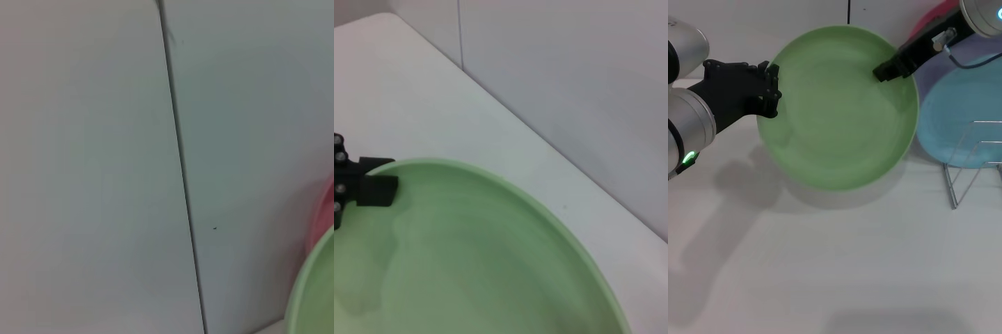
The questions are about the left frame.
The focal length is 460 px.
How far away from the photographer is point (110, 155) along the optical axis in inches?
15.21

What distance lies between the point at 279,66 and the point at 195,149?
0.381ft

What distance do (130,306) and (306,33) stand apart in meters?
0.308

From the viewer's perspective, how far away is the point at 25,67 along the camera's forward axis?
0.340 meters

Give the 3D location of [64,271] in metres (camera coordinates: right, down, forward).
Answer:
(-0.086, 0.088, 0.390)

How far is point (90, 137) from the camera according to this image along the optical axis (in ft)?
1.231

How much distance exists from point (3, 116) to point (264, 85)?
0.237 metres

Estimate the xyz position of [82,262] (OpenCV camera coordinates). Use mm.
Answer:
(-72, 82, 396)

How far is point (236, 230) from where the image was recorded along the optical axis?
18.36 inches

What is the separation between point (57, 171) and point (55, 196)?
0.021 meters

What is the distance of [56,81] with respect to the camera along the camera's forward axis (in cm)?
35.3

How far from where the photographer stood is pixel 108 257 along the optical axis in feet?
1.335

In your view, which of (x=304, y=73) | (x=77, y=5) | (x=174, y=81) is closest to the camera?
(x=77, y=5)

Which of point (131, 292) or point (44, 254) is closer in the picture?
point (44, 254)

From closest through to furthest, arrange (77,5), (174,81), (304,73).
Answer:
(77,5) → (174,81) → (304,73)

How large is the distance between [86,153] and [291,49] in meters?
0.223

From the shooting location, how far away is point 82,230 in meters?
0.390

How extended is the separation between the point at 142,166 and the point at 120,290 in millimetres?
115

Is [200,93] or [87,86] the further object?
[200,93]

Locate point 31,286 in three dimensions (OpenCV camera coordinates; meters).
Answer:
(-0.111, 0.097, 0.380)

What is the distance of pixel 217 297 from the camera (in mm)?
475

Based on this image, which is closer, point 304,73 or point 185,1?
point 185,1

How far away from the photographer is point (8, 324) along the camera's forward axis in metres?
0.377
